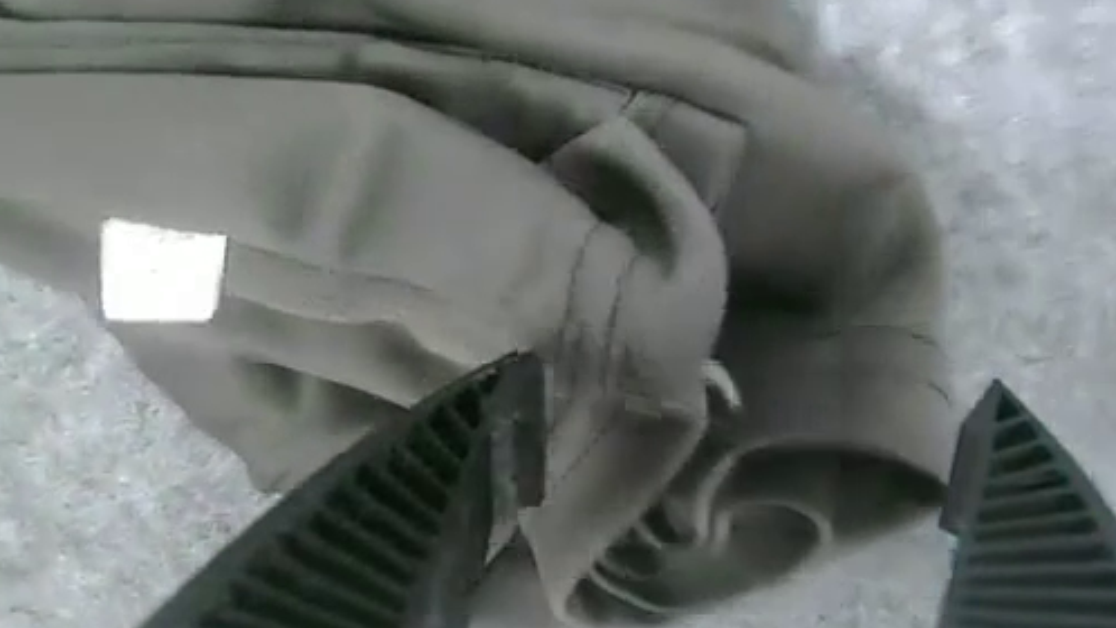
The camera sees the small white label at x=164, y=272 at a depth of 16 cm.
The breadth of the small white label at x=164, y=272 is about 2 cm.
